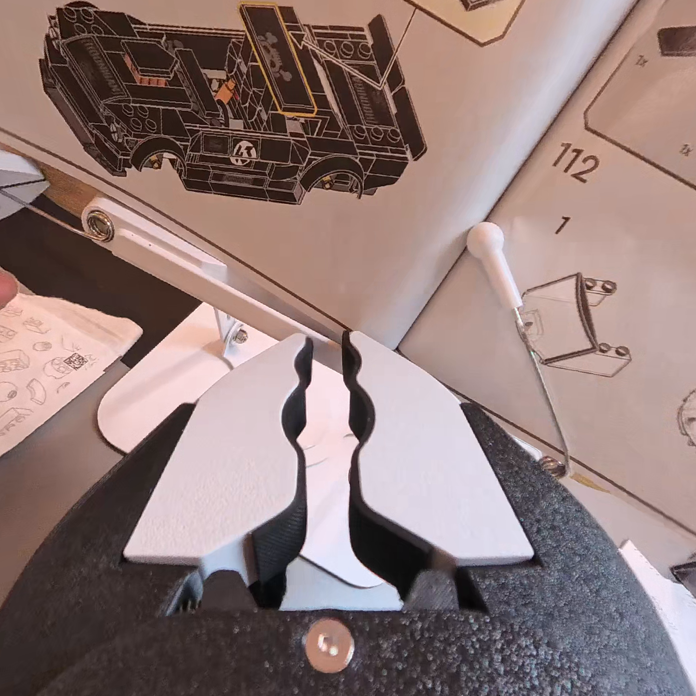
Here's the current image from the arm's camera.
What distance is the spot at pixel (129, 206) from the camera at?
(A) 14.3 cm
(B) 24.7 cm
A

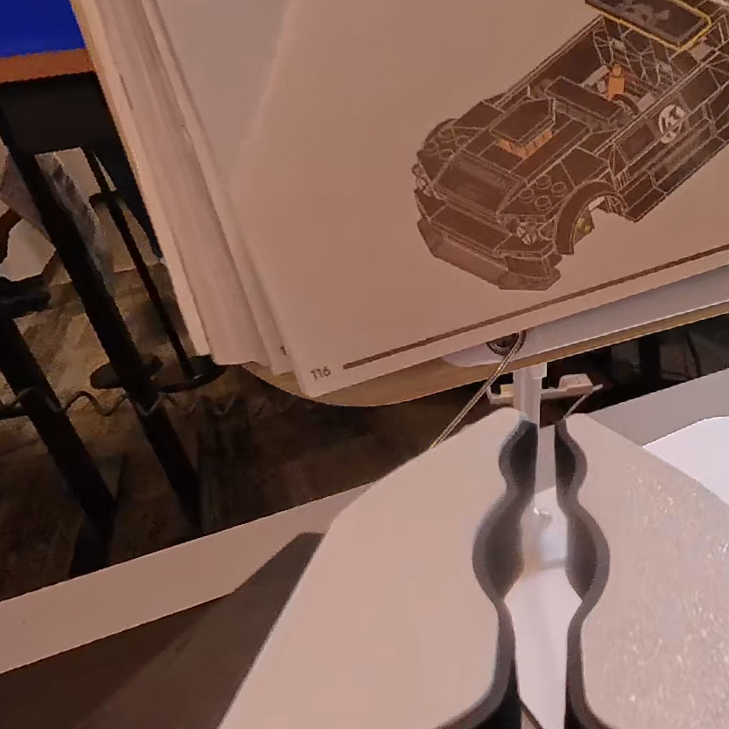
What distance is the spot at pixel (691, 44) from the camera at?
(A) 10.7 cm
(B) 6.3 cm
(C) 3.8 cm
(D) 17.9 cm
D

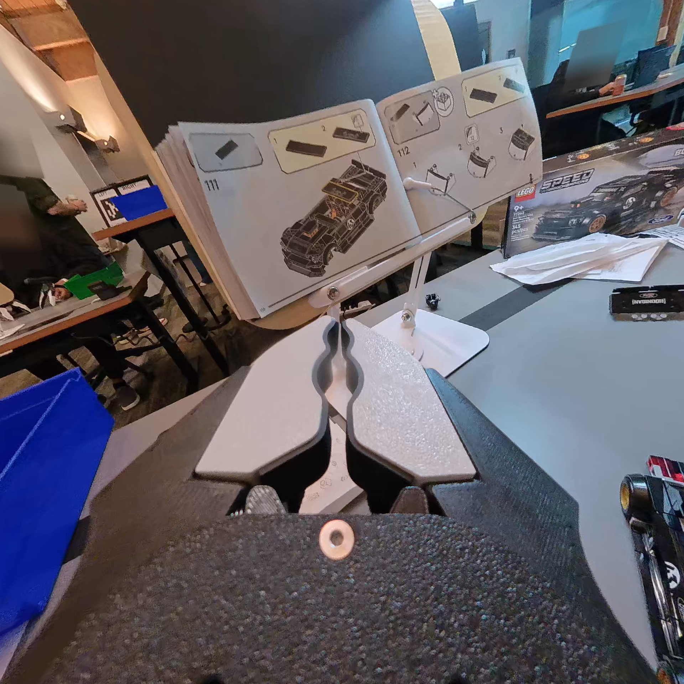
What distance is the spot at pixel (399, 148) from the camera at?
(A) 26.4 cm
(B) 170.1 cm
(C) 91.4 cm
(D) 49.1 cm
A

